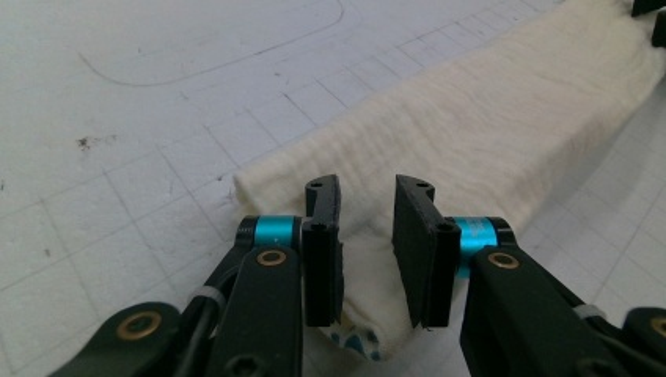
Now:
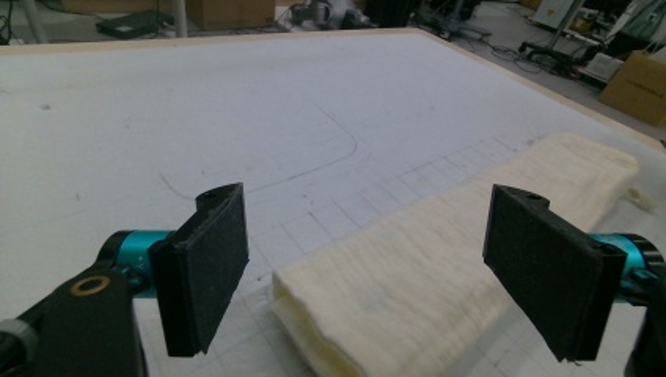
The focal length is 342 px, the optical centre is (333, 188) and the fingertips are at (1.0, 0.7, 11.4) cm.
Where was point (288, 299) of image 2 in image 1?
[252, 205]
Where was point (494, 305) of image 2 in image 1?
[525, 201]
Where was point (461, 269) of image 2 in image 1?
[479, 164]
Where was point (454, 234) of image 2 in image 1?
[475, 114]
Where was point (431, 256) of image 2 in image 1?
[442, 150]
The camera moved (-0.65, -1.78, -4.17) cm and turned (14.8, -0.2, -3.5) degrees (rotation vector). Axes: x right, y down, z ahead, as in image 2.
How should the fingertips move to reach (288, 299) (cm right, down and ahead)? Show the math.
Match in image 1: (252, 205)
Lens distortion: small
Without the rotation = (252, 205) rotated by (-14.8, 0.2, 3.5) degrees = (246, 291)
Shift in x = 246 - 288 = -42 px
Pixels from centre = 246 - 333 = -87 px
Depth = (focal length * move right - pixels from centre * move ahead) / shift = (342 * (-0.65) - (-87) * (-4.17)) / (-42) = (-222.3 - 362.79) / (-42) = -585.09 / (-42) = 13.9 cm
Right of the camera = (x - centre x) * depth / focal length = (288 - 333) * 13.9 / 342 = -1.8 cm
Down from the camera = (y - centre y) * depth / focal length = (299 - 188) * 13.9 / 342 = 4.5 cm
From the fingertips = (right, down, depth) - fingertips = (-1.8, 4.5, 13.9) - (1.0, 0.7, 11.4) = (-2.8, 3.8, 2.5) cm
Would the fingertips close on that exact spot? no
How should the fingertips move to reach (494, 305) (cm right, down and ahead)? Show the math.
Match in image 1: (525, 201)
Lens distortion: small
Without the rotation = (525, 201) rotated by (-14.8, 0.2, 3.5) degrees = (532, 305)
Shift in x = 532 - 494 = 38 px
Pixels from centre = 532 - 333 = 199 px
Depth = (focal length * move right - pixels from centre * move ahead) / shift = (342 * (-0.65) - 199 * (-4.17)) / 38 = (-222.3 - (-829.83)) / 38 = 607.53 / 38 = 16.0 cm
Right of the camera = (x - centre x) * depth / focal length = (494 - 333) * 16.0 / 342 = 7.5 cm
Down from the camera = (y - centre y) * depth / focal length = (305 - 188) * 16.0 / 342 = 5.5 cm
From the fingertips = (right, down, depth) - fingertips = (7.5, 5.5, 16.0) - (1.0, 0.7, 11.4) = (6.5, 4.8, 4.6) cm
Would the fingertips close on that exact spot? no
